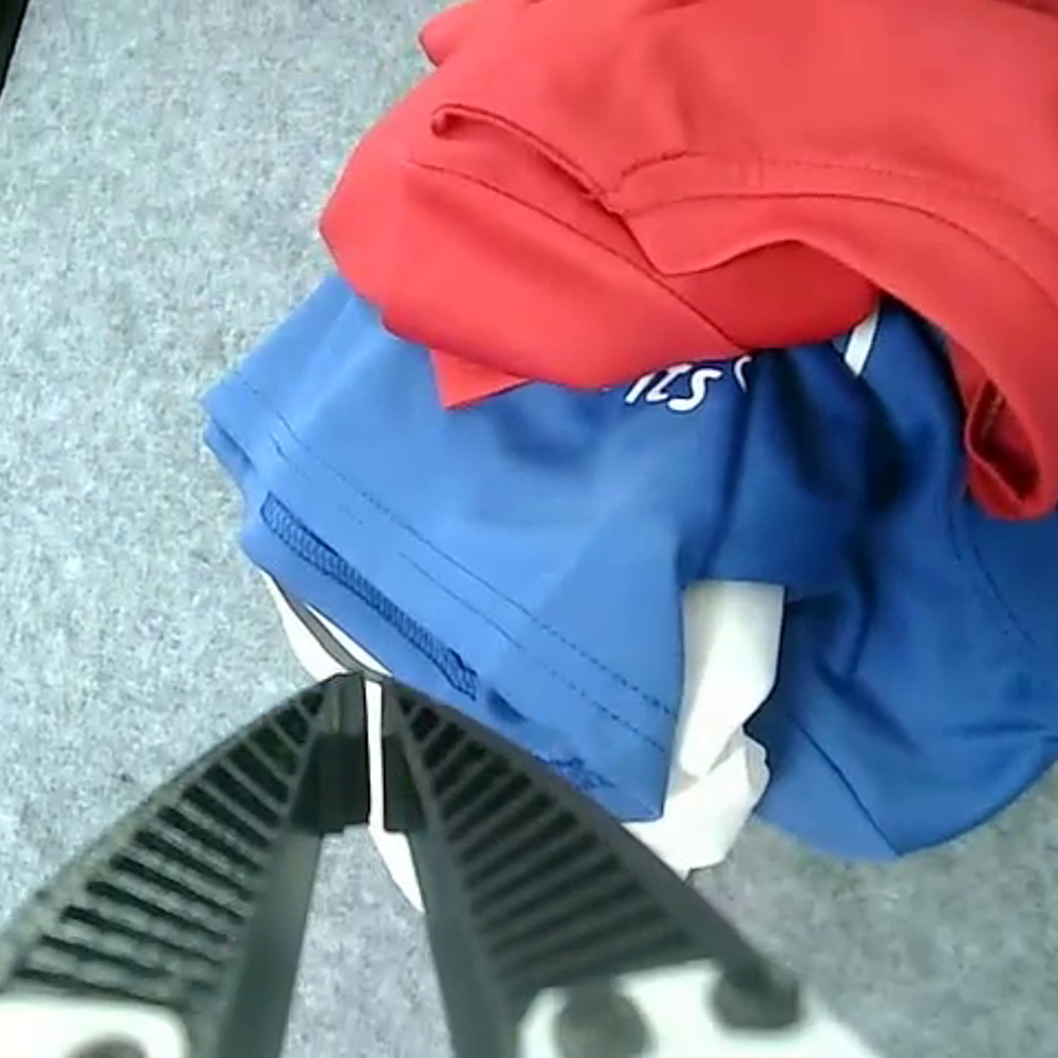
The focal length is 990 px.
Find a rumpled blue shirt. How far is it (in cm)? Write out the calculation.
Pixel: (565, 552)
Opposite edges: (657, 815), (678, 368)
Size in pixels = sqrt((678 - 657)^2 + (815 - 368)^2) = 447 px
Physical size ≈ 10.0 cm
Distance = focal length * physical size / size in pixels = 990 * 10.0 / 447 = 22.1 cm
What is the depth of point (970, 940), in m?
0.24
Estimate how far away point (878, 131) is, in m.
0.20
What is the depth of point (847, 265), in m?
0.19
